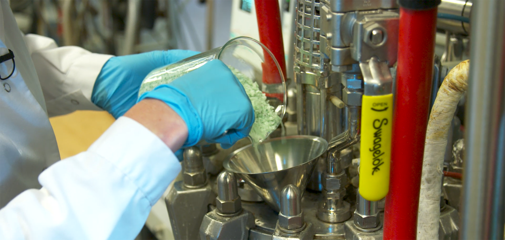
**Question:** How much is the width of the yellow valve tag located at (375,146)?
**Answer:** 23mm

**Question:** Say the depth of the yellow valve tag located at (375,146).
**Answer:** 477mm

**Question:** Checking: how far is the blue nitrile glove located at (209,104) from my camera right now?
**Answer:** 575mm

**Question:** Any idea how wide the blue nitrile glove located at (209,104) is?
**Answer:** 96mm

